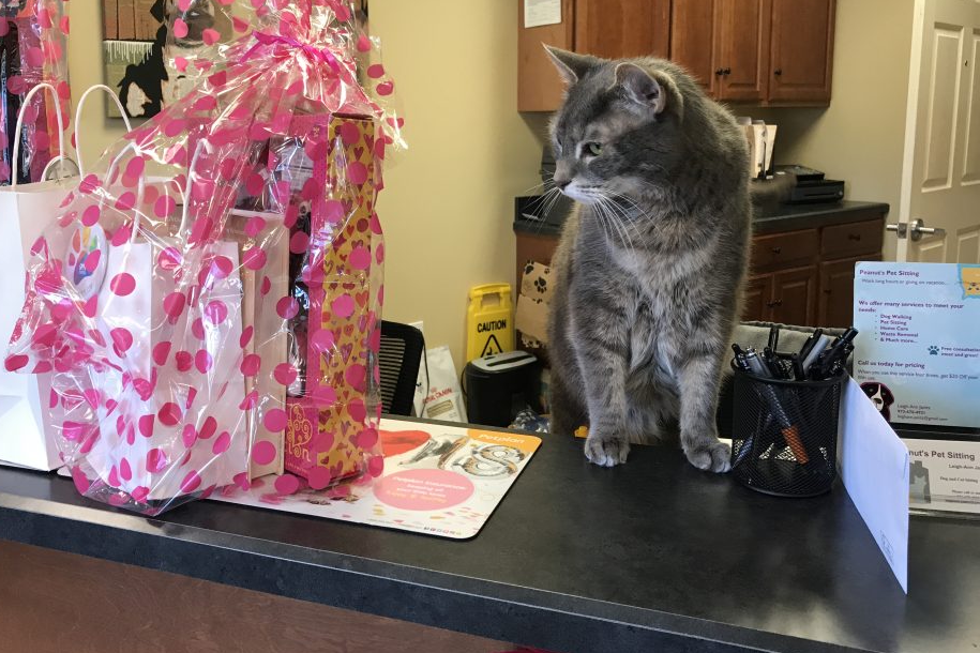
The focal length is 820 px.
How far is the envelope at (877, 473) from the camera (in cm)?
75.0
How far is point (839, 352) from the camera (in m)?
0.850
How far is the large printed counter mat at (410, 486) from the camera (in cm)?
88.8
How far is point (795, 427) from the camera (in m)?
0.858
